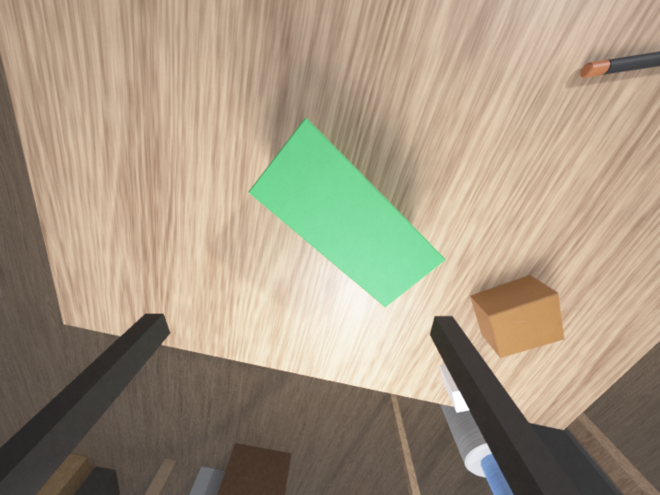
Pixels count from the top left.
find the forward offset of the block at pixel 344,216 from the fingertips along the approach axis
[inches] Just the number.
2.8
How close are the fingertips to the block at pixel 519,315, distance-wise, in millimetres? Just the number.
229
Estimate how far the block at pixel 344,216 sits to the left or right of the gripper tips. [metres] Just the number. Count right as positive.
0.020
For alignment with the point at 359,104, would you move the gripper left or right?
right
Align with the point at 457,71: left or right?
right
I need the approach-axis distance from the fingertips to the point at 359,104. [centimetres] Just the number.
14.5
